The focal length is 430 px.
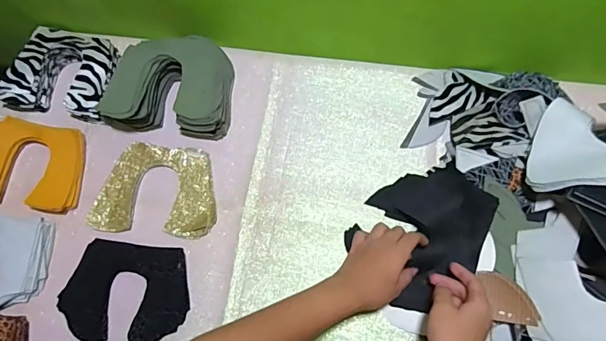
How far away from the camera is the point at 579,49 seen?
2.001ft

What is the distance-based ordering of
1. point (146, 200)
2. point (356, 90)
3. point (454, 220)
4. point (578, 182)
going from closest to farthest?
point (578, 182) < point (454, 220) < point (146, 200) < point (356, 90)

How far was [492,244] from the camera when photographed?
0.544m

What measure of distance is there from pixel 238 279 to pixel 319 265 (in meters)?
0.109

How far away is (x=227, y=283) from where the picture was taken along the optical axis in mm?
574

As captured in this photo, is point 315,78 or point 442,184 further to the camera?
point 315,78

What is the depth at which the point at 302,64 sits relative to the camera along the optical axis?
71.3 cm

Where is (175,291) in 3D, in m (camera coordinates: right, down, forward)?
(-0.166, 0.158, 0.566)

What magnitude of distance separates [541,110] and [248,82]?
42.7cm

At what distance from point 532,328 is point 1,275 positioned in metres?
0.653

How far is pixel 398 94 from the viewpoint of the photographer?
0.669 metres

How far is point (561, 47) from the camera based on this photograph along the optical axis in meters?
0.612

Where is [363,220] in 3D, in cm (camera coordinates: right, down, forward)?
(8.3, 6.9, 59.6)

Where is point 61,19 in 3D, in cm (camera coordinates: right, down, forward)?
(-43.2, -27.1, 77.9)

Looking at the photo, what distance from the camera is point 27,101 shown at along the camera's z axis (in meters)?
0.650

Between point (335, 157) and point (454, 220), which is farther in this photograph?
point (335, 157)

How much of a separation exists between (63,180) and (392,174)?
474 mm

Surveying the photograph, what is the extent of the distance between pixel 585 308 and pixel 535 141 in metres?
0.215

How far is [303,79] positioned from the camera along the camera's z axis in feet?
2.291

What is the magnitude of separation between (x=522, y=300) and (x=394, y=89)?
1.129 feet

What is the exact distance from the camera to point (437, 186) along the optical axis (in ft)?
1.876

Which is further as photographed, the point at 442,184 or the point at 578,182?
the point at 442,184

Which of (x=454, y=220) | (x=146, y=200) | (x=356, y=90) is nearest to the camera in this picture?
(x=454, y=220)
